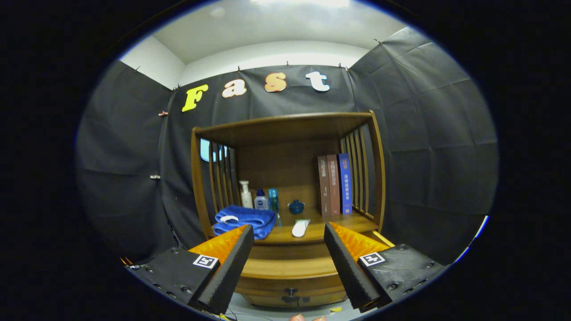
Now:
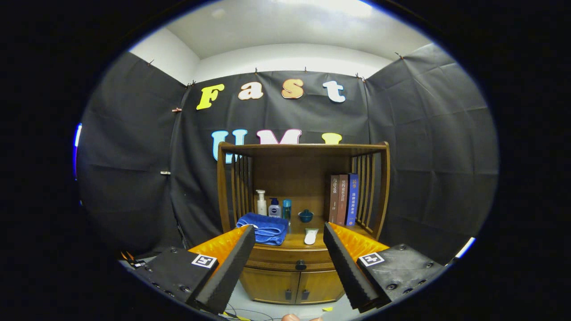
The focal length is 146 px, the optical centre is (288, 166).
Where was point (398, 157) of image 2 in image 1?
[390, 138]
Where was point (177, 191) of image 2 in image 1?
[168, 195]
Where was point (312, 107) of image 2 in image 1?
[296, 98]
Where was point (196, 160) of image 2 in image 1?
[184, 161]
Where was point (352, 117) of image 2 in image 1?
[338, 105]
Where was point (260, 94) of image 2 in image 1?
[243, 90]
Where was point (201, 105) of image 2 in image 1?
[187, 107]
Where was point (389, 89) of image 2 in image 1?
[372, 74]
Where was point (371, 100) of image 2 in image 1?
[356, 86]
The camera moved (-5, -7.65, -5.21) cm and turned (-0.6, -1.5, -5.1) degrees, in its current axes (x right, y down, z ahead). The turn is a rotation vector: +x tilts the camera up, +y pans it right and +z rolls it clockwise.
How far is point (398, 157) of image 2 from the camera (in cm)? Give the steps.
Match in image 1: (390, 138)
Lens distortion: too large to triangulate
Depth by eye ≈ 81.5 cm
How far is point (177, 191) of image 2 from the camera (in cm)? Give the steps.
Match in image 1: (168, 195)
Lens distortion: too large to triangulate
Depth by eye ≈ 102.1 cm
